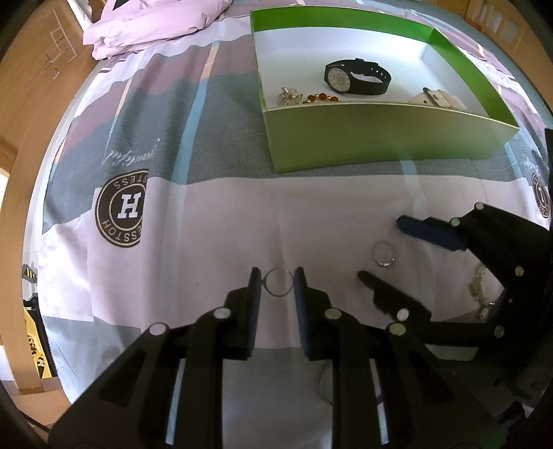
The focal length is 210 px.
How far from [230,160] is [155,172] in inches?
2.67

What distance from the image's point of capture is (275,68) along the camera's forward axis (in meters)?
0.210

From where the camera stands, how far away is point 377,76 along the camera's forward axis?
0.192m

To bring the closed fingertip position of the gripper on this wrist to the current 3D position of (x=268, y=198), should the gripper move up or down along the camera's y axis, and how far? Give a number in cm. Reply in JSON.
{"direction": "up", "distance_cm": 5.1}

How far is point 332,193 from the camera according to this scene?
16.0 cm

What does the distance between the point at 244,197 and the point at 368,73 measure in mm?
212

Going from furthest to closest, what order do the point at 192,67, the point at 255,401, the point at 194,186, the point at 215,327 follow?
1. the point at 192,67
2. the point at 194,186
3. the point at 255,401
4. the point at 215,327

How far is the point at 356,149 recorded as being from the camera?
0.144m

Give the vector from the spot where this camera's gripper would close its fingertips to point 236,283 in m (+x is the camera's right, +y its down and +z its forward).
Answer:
(-0.028, 0.011, 0.016)

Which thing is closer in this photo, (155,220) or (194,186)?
(155,220)

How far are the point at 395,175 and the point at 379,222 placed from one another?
0.157 feet

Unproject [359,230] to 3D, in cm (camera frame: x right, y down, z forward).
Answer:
(6.2, 0.8, 15.0)

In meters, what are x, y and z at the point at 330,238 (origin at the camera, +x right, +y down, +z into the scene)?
(0.039, 0.013, 0.151)

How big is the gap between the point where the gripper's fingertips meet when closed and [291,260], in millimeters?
22

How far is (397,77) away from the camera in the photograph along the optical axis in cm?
19.6

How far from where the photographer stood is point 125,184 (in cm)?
18.0

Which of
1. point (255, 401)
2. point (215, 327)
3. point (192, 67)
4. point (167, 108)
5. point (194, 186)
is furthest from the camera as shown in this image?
point (192, 67)

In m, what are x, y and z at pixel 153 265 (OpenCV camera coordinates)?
(-0.094, 0.035, 0.141)

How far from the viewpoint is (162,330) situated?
65 millimetres

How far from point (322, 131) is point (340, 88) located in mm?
110

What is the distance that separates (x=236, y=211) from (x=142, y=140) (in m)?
0.152

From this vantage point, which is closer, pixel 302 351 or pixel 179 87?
pixel 302 351

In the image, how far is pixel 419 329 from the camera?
0.078 m

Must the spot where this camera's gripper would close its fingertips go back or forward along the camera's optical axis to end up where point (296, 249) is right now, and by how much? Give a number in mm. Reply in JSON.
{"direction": "forward", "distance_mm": 20}

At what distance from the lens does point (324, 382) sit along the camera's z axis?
0.119 metres

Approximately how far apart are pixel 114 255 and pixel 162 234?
63 millimetres
